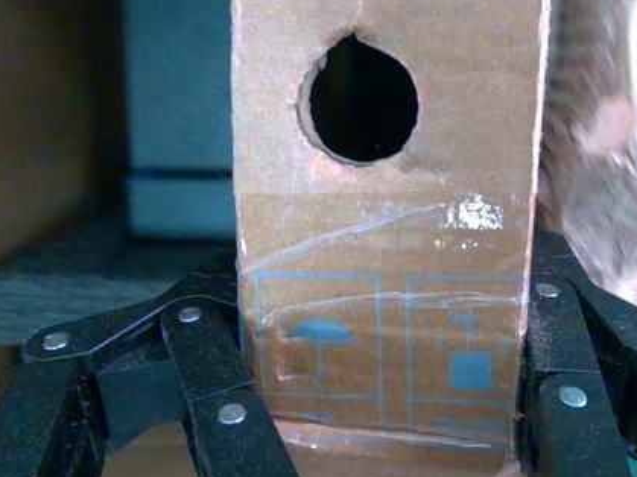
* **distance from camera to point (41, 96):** 38.4 cm
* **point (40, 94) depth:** 38.2 cm
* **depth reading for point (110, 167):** 45.3 cm
